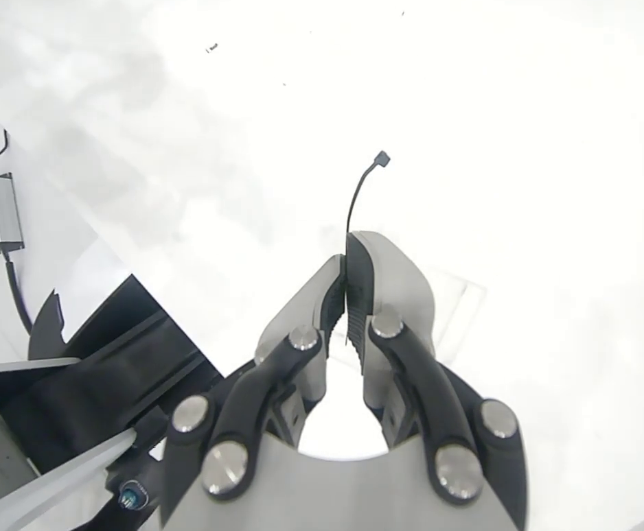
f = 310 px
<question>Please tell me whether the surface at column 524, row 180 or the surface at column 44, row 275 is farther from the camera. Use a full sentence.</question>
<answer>Comparing how far the surface at column 524, row 180 and the surface at column 44, row 275 are from the camera, the farther is the surface at column 44, row 275.</answer>
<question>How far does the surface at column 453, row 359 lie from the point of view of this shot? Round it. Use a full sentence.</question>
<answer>The surface at column 453, row 359 sits 25 centimeters from the camera.</answer>
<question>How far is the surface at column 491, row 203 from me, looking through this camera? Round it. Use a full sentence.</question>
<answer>From the lens, the surface at column 491, row 203 is about 23 centimeters away.</answer>
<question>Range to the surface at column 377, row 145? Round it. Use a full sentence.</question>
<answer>The z-distance from the camera to the surface at column 377, row 145 is 25 centimeters.</answer>
